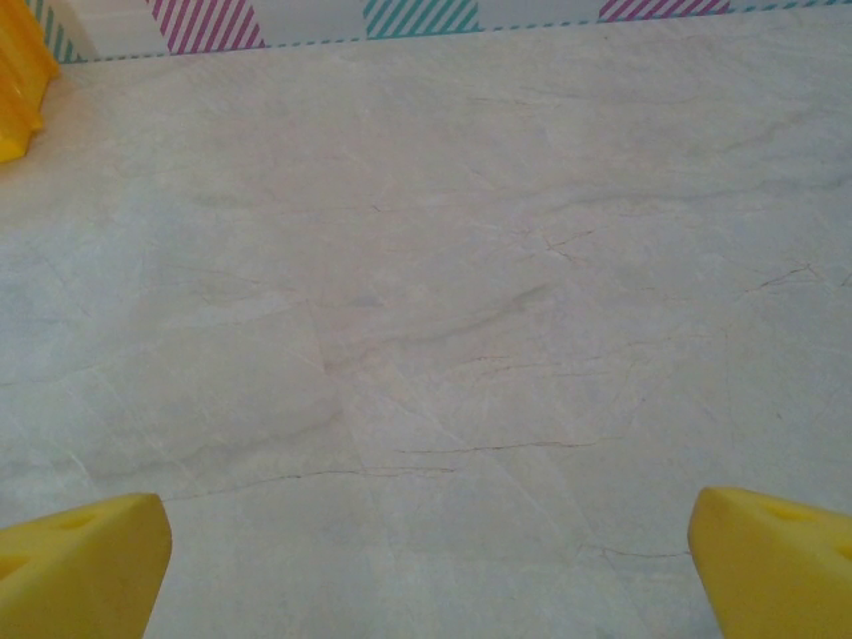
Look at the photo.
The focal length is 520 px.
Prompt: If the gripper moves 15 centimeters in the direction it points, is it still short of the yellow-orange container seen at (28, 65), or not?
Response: yes

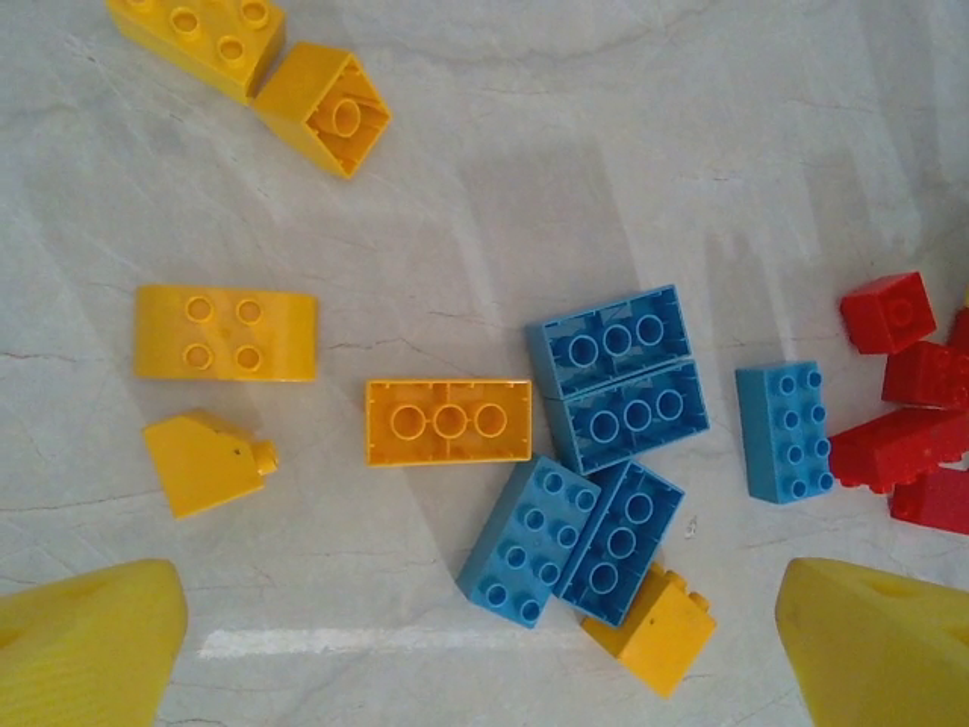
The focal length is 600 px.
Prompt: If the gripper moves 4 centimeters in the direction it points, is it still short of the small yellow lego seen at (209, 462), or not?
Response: yes

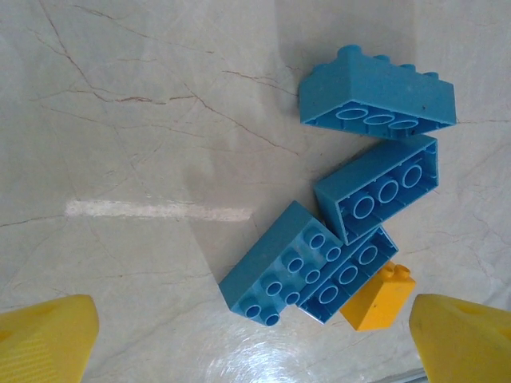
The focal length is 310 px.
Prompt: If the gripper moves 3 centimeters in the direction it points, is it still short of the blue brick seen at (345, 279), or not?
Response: yes

